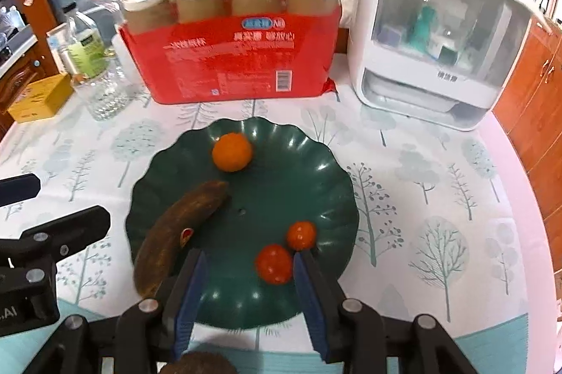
If the camera rolled a full turn around its lens axis, which side of the image would the brown overripe banana be on, right or left?
A: left
B: right
=> A
If the centre marker had to be moved to sit on the brown overripe banana, should the marker go left or right?
A: left
B: right
=> A
